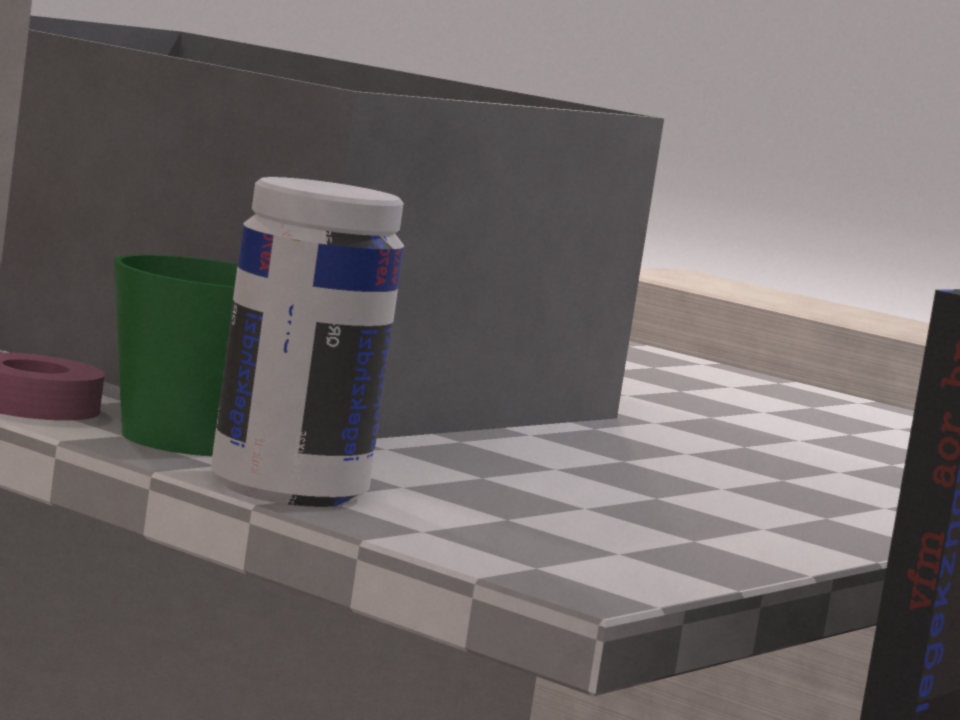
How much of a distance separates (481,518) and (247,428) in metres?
0.112

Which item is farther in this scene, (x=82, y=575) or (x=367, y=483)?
(x=82, y=575)

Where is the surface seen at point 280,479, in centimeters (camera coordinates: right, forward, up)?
(-8.4, 103.8, -5.0)

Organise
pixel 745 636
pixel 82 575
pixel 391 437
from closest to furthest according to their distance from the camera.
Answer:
1. pixel 745 636
2. pixel 391 437
3. pixel 82 575

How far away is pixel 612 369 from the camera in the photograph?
137.1 centimetres

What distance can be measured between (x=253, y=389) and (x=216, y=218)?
0.644ft

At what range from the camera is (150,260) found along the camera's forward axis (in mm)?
1161

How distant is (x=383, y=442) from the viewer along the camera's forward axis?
1214 millimetres

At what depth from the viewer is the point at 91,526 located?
4.231 m

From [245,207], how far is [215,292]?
0.380 ft

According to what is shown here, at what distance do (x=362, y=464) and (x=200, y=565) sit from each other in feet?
10.049

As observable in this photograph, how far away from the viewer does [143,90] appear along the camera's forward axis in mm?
1241

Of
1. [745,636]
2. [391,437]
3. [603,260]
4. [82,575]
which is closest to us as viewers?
[745,636]

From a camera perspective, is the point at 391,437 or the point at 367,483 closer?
the point at 367,483

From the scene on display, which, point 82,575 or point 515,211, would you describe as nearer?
point 515,211

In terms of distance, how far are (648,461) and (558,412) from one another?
3.42 inches

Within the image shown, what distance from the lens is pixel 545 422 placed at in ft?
4.367

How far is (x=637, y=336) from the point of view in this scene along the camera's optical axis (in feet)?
9.422

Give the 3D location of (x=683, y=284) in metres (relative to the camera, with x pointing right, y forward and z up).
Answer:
(0.236, 2.859, 0.088)

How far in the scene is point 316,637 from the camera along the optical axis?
3.747 m

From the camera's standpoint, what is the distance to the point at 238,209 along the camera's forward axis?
1203 mm

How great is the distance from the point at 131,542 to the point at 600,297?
290.9 centimetres

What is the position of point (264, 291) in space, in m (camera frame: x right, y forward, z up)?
(-0.090, 1.032, 0.029)
